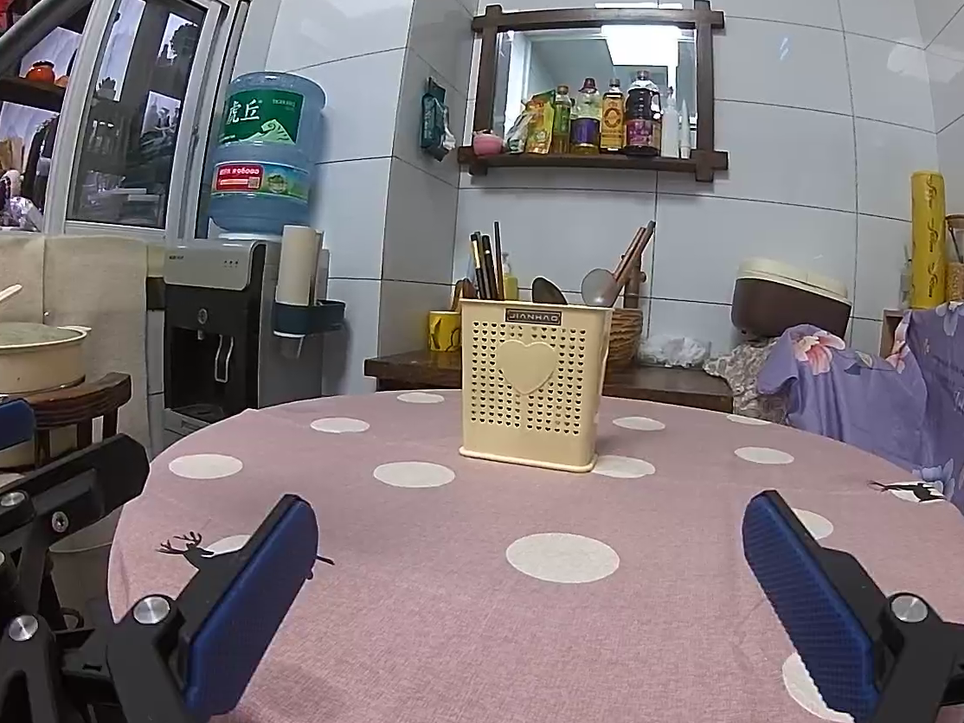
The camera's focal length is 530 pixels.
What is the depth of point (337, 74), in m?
1.22
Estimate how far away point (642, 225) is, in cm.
144.3
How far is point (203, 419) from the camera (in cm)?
106.0
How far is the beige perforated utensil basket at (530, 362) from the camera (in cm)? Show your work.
True span ≈ 13.4 cm
Edge pixels: (462, 379), (600, 391)
Span in pixels = √((600 - 462)² + (391 - 379)²) = 139 px
Depth = focal length · true span / span in pixels = 530 · 13.4 / 139 = 51.1 cm
